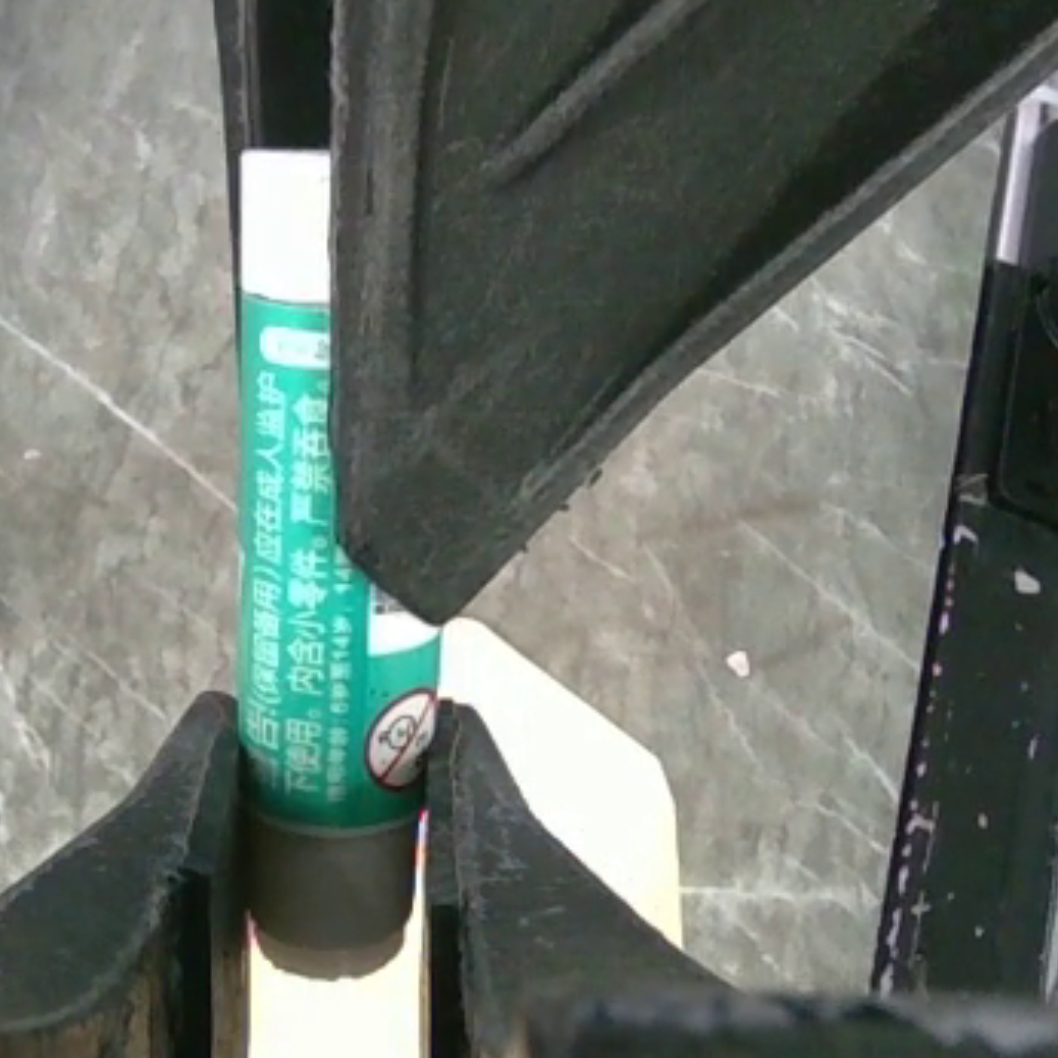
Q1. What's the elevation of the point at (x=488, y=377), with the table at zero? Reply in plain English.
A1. It's 370 millimeters up.

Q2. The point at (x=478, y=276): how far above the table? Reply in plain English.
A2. It's 376 millimeters up.

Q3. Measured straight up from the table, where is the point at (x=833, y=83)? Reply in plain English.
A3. Its height is 380 millimeters.

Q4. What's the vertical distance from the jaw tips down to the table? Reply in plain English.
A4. The drop is 315 millimeters.

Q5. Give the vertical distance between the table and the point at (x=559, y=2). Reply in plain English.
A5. Its height is 387 millimeters.

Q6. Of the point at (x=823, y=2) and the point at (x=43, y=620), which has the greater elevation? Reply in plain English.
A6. The point at (x=823, y=2) is higher.

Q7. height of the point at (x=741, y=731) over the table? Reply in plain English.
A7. Its height is 0 millimeters.

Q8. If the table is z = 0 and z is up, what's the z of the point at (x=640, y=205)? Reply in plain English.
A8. It's 377 millimeters up.

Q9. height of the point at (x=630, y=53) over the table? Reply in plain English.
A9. It's 384 millimeters up.

